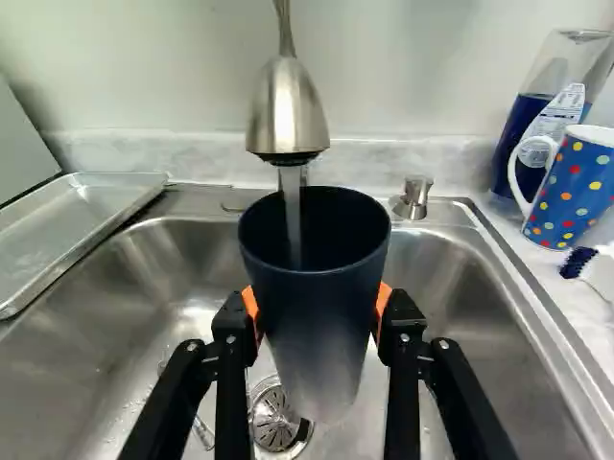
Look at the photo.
1. Would you say the point at (482,117) sits under 0.25 meters away from the camera? Answer in JSON.
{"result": false}
2. Need the closer of the point at (315,318) and the point at (442,158) to the camera. Answer in JSON.
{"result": "point at (315,318)"}
3. What depth does the camera see the point at (295,147) at, in metres? Answer in JSON.
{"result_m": 0.123}
